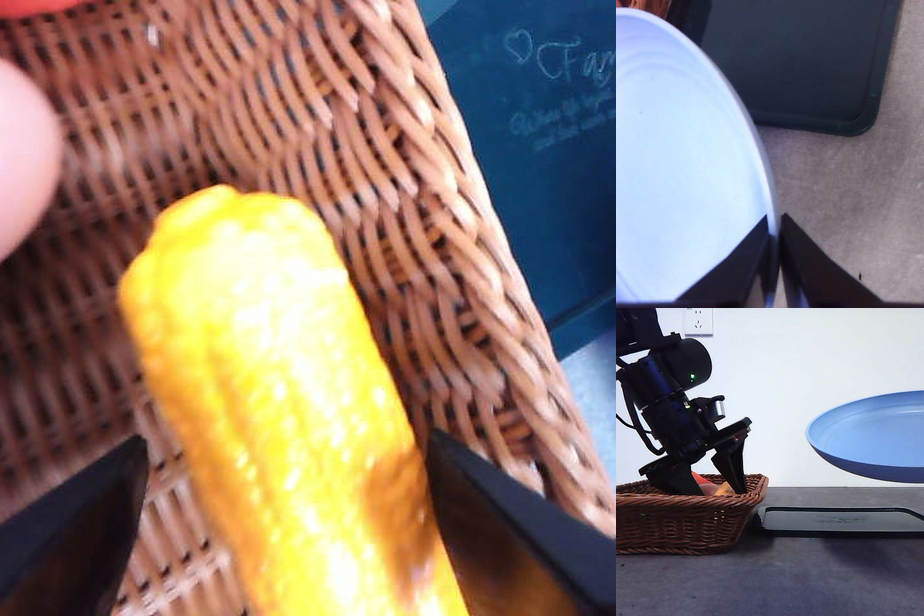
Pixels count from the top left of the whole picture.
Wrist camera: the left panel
Going by the picture from the wrist, should the gripper shift up or shift down to point at the wicker basket near (421, 256)? Format: JSON
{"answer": "up"}

gripper cam: up or down to line up with the corn near (280, 425)? Format: JSON
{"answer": "up"}

Tell me whether the jaws would still fall short of the wicker basket near (421, 256) once pushed 30 mm along their axis. Format: JSON
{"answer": false}

Which way is the wicker basket near (421, 256) from the fingertips, left or right, and how far? Answer in millimeters. A rough figure will do. Format: JSON Use signs: + is right.
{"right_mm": 26}

